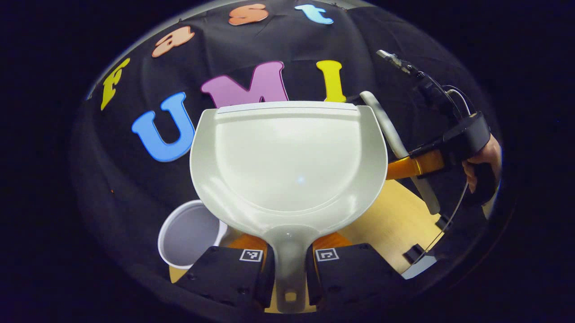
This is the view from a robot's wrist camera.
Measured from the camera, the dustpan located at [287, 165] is 5.2in away.
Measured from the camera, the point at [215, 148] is 5.2in away.
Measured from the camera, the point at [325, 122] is 5.2in away.
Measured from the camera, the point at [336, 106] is 5.2in away.
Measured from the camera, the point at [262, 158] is 5.2in away.
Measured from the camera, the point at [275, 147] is 5.2in away.
